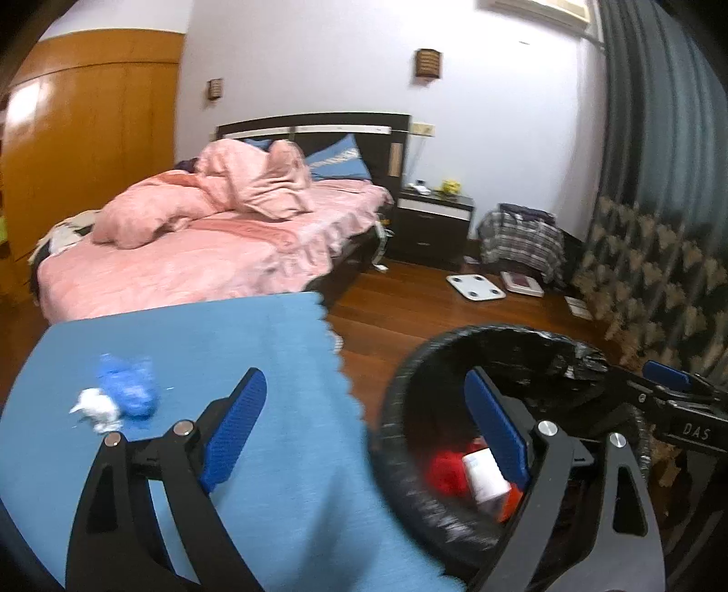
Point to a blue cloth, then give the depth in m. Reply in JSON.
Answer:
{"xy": [219, 346], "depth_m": 0.326}

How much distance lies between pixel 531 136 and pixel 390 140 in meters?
1.061

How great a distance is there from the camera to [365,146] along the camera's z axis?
6.184 feet

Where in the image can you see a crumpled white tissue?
(96, 408)

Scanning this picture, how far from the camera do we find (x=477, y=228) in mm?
1871

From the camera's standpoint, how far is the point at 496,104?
4.881 ft

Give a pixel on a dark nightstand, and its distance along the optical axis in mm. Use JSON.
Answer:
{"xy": [432, 223], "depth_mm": 1699}

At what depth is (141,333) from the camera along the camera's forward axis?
31.9cm

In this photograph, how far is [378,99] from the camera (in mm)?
1735

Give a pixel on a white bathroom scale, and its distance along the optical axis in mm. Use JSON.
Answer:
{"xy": [476, 287], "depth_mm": 1618}

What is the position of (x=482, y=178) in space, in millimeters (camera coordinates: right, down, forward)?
(848, -884, 1779)

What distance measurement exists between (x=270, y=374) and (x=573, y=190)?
7.398 feet

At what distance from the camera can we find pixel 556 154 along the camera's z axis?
1485mm

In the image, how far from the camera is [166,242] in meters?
0.776

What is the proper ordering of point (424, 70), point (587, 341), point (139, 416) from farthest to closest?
point (424, 70), point (587, 341), point (139, 416)

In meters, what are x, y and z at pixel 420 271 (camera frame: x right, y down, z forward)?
(0.348, -0.181, 1.775)

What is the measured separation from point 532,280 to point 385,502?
1.942 meters

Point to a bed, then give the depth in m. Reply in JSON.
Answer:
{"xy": [191, 255], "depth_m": 0.694}

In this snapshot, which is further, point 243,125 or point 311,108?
point 243,125

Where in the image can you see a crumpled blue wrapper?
(130,387)

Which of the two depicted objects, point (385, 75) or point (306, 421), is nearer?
point (306, 421)

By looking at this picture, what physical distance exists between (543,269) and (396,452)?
194.1cm

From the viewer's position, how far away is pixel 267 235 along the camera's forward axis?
88.4 cm
